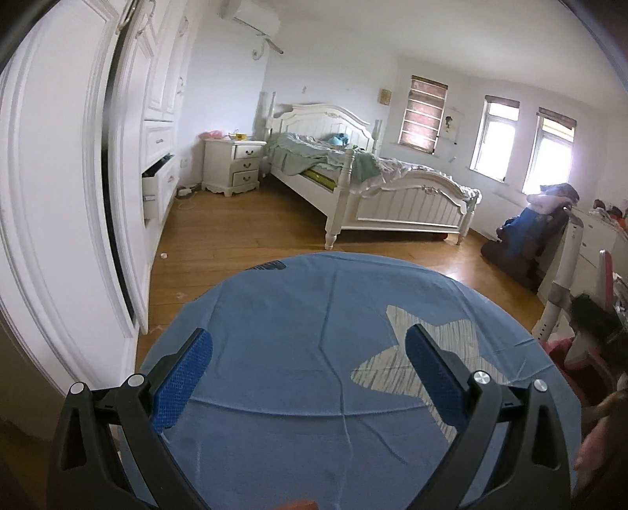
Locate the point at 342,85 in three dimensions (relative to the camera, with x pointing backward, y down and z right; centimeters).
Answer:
(-299.1, -272.6, 51.4)

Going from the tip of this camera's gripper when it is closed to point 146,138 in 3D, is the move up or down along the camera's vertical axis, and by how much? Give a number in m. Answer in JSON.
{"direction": "up", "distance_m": 0.558}

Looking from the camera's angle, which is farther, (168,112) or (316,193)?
(316,193)

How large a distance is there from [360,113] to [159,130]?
3.35m

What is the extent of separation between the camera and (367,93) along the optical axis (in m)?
3.19

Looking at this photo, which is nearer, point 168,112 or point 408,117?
point 168,112

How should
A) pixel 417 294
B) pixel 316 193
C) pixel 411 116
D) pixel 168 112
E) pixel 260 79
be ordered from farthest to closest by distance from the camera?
pixel 411 116, pixel 260 79, pixel 316 193, pixel 168 112, pixel 417 294

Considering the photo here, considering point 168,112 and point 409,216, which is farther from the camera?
point 409,216

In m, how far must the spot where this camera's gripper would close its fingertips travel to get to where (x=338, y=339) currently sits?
0.13

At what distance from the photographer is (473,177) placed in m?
3.04

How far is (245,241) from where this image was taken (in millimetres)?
1616

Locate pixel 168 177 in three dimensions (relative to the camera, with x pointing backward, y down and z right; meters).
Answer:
(-1.048, -0.436, -0.731)

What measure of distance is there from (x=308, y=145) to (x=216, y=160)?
3.227 feet

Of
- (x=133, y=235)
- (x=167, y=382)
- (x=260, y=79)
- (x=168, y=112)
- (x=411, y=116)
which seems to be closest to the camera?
(x=167, y=382)

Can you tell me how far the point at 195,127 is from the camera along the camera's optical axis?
209.8cm

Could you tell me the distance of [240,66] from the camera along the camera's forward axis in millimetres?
2142

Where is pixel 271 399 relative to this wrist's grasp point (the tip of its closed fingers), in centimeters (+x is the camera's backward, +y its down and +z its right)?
(-4.1, 7.7, -3.0)

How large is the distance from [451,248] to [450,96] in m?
2.93

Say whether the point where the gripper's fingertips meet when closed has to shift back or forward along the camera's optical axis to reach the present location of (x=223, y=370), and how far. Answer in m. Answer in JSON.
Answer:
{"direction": "forward", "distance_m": 0.052}

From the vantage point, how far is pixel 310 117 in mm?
3064

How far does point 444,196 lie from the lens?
2024 mm

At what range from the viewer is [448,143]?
3.29 metres

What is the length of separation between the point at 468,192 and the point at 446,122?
207.0 centimetres

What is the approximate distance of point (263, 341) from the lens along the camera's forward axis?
0.22m

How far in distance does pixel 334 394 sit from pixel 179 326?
160 mm

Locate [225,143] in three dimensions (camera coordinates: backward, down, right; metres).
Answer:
(-2.168, -1.212, -0.856)

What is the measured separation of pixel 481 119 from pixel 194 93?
4.10 meters
